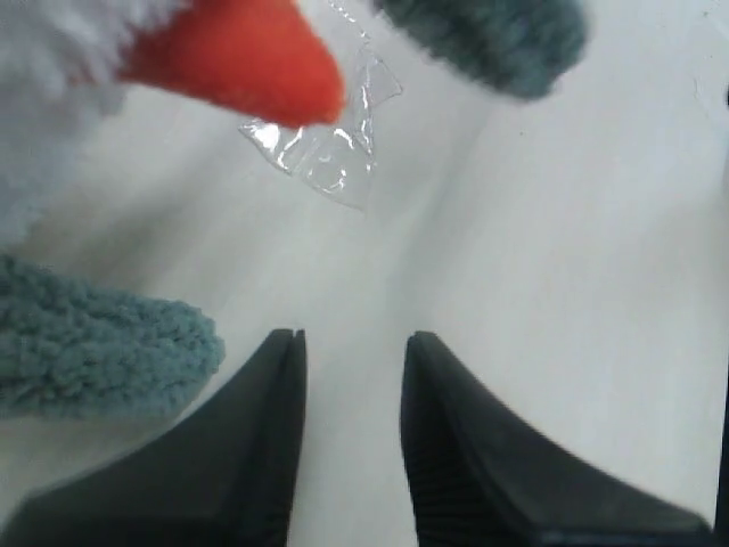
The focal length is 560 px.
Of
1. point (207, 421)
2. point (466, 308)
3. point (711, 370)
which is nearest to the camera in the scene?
point (207, 421)

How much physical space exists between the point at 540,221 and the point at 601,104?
0.119 meters

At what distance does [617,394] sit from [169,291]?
215mm

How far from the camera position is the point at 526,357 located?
258mm

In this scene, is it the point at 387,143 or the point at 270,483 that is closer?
the point at 270,483

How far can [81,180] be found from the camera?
0.641 ft

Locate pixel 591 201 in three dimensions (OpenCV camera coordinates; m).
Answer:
(0.131, -0.027, 0.321)

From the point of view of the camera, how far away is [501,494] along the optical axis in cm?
6.1

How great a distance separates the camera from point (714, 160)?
40.3 centimetres

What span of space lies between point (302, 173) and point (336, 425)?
0.103m

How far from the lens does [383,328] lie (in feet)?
0.748

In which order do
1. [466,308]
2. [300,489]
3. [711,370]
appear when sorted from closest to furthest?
1. [300,489]
2. [466,308]
3. [711,370]

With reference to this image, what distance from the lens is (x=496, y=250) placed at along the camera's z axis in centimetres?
27.2

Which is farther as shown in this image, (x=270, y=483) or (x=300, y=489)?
(x=300, y=489)

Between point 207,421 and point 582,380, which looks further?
point 582,380

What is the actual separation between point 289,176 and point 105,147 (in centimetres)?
6.9

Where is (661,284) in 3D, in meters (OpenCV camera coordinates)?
(0.171, 0.020, 0.323)

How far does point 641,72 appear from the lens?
40.0 centimetres

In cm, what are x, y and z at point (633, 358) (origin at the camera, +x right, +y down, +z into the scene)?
(13.9, 5.6, 29.0)

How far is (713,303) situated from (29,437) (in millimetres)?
354

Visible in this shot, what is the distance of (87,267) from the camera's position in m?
0.185

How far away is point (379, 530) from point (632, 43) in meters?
0.376

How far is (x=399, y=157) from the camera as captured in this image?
10.45 inches
